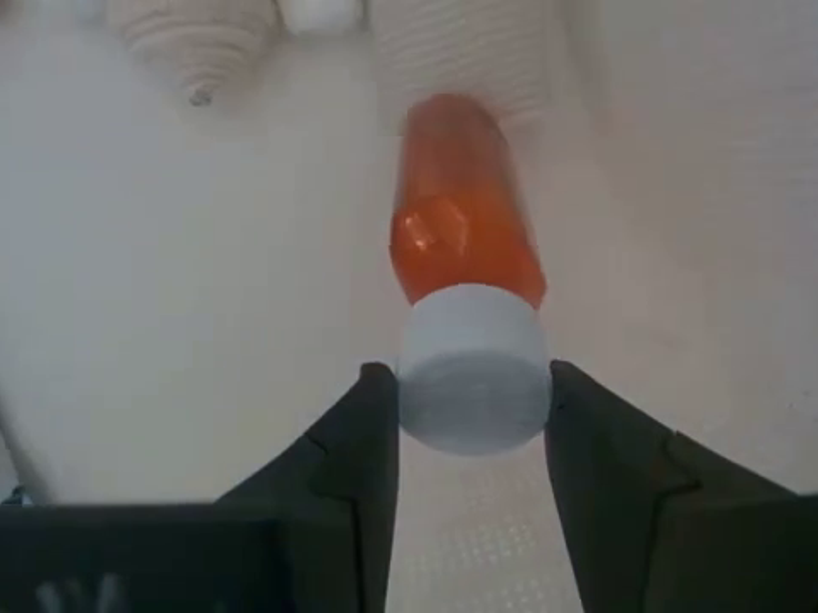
If this picture were rotated 90 degrees clockwise, which of the orange bottle at column 462, row 244 or the white cylinder at column 474, row 375 would be further left?
Options: the orange bottle | the white cylinder
the white cylinder
If a horizontal line sweeps up the photo from its bottom edge, which would it touch first, the white cylinder at column 474, row 375 or the orange bottle at column 462, row 244?
Options: the white cylinder | the orange bottle
the white cylinder
